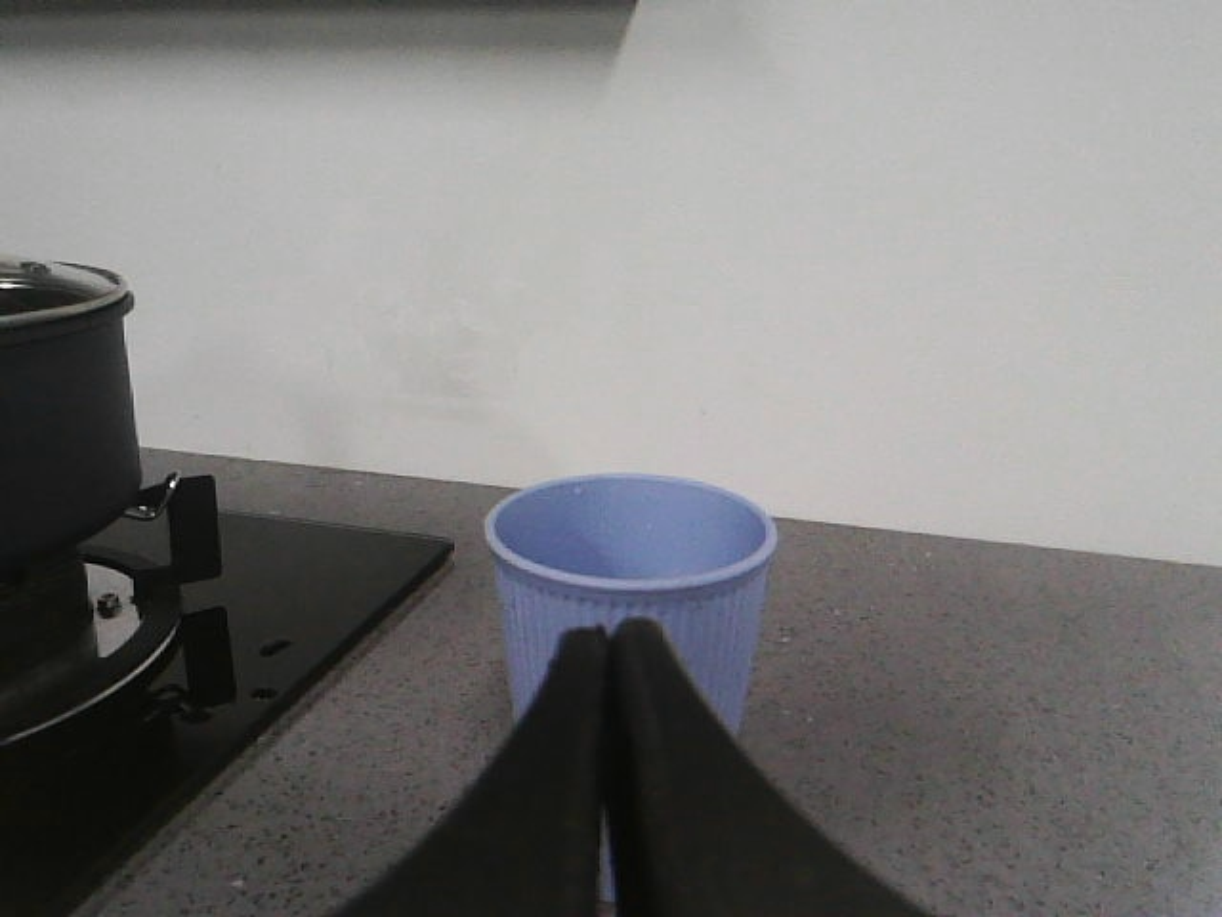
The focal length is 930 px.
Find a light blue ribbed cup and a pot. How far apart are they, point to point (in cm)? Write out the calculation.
Light blue ribbed cup: pixel (596, 549), depth ≈ 30.4 cm
Pot: pixel (69, 447), depth ≈ 33.5 cm
Difference across the image ≈ 19.1 cm
Depth difference = 33.5 − 30.4 = 3.1 cm
Distance = √(difference across the image² + depth difference²) = √(19.1² + 3.1²) = 19.3 cm
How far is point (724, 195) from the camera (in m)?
0.524
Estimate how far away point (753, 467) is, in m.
0.555
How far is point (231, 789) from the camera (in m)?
0.315
